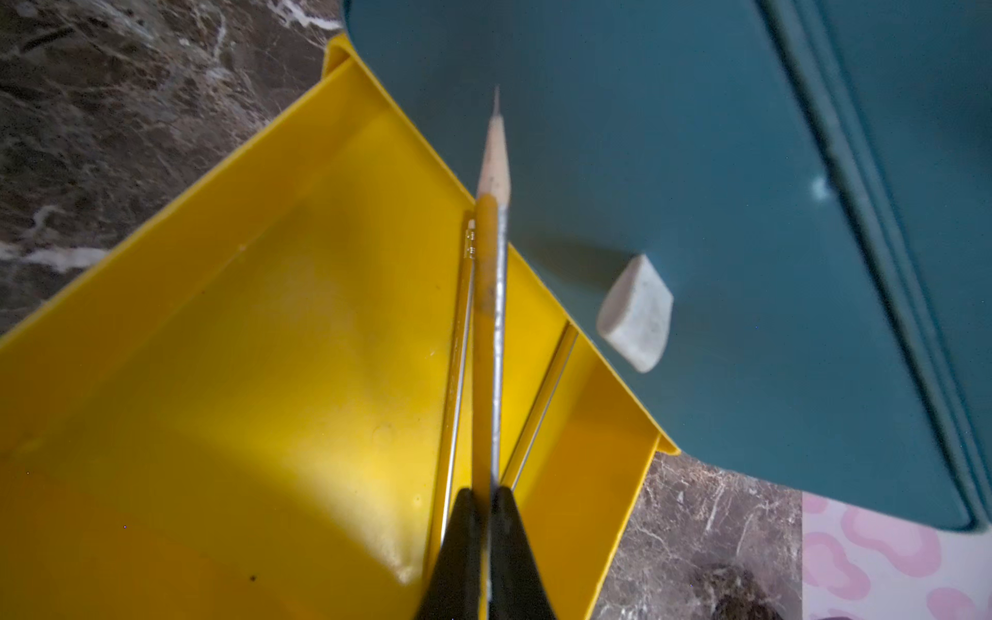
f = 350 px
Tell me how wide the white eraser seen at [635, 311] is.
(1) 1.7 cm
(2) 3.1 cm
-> (1) 1.7 cm
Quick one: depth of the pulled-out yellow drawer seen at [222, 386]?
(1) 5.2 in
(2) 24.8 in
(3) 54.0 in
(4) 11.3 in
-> (1) 5.2 in
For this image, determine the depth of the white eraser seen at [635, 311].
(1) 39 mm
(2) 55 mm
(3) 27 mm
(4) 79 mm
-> (4) 79 mm
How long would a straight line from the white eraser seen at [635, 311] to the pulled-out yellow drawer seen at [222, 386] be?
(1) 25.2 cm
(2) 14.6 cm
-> (2) 14.6 cm
